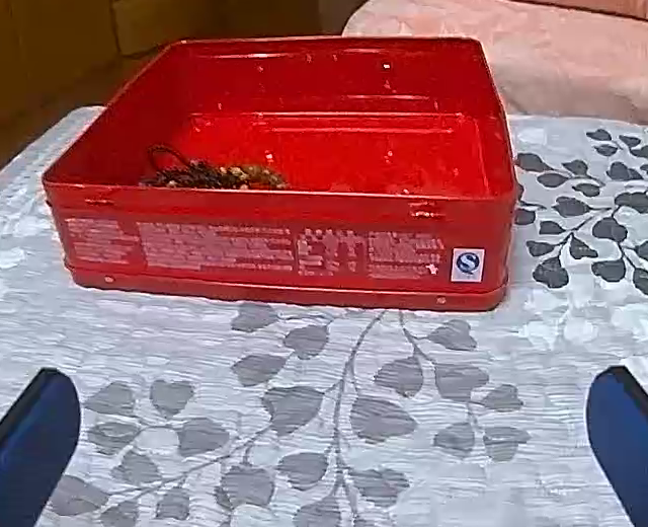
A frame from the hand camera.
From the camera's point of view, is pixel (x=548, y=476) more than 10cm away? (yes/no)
Yes.
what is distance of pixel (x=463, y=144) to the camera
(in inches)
17.7in.
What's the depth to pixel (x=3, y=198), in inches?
16.5in.
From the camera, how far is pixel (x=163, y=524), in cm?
22.5cm.
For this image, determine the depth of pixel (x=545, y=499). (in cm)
22.2cm.
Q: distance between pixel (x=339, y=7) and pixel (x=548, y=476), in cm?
239.0cm.
